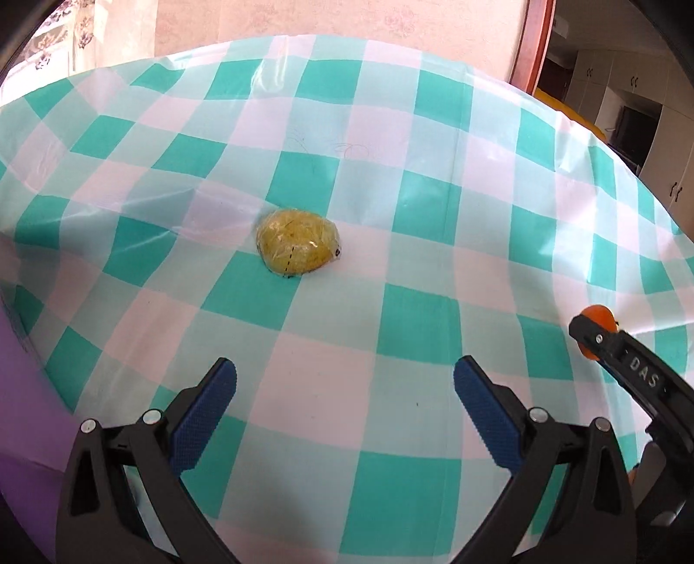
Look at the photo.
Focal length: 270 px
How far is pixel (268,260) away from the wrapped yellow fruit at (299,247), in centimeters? 2.5
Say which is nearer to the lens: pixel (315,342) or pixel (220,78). pixel (315,342)
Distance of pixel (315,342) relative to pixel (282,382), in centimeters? 3.1
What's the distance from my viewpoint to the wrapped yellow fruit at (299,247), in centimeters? 17.2
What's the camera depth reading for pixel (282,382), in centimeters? 13.2
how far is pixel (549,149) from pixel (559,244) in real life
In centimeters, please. 10.6
